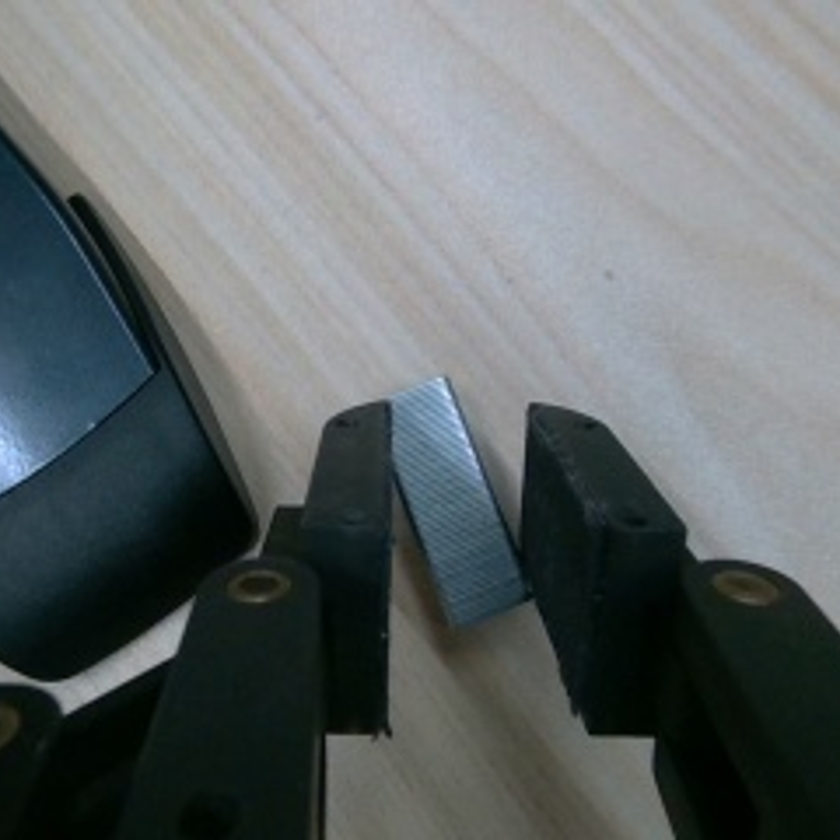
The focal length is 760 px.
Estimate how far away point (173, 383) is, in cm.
10.6
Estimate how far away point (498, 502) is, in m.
0.101
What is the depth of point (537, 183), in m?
0.127
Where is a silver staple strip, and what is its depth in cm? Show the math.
Location: (460, 526)
Edges: (409, 517), (488, 488)
Apparent size = sqrt((488 - 409)**2 + (517 - 488)**2) = 84 px
Real size ~ 1.1 cm
Depth = focal length * real size / apparent size = 760 * 1.1 / 84 = 10.0 cm
